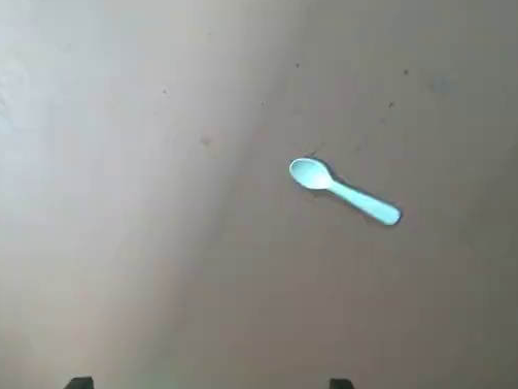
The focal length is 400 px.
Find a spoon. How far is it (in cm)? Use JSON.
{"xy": [310, 171], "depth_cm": 50.0}
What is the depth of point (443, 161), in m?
0.487
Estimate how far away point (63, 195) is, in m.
0.529
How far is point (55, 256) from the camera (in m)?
0.565
